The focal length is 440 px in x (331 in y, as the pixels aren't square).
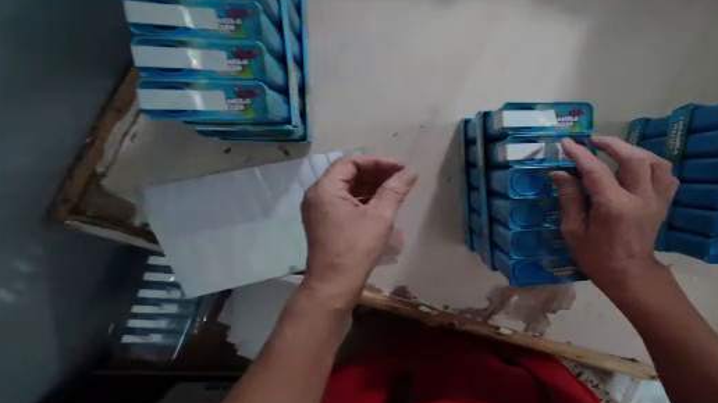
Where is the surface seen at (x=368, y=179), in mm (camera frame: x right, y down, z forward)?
(11, -24, 388)

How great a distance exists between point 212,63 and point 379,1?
26.8cm

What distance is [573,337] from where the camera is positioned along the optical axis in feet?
1.878

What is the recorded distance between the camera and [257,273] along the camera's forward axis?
570 millimetres

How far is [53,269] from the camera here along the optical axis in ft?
2.379

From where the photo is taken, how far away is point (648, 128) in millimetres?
488

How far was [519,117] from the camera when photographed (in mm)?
340

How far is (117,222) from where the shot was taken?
0.583 m

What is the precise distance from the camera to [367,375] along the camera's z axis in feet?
2.053

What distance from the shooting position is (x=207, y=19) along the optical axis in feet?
1.140

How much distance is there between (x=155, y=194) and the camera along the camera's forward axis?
0.581 meters

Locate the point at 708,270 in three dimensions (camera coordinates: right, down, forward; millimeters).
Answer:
(525, 140, 544)

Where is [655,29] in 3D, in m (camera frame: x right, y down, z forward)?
(0.382, -0.303, 0.500)

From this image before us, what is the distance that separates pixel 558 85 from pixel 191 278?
0.544m

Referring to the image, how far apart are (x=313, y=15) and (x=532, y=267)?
427 mm

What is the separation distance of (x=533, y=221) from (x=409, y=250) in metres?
0.246

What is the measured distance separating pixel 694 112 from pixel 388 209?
0.353 m
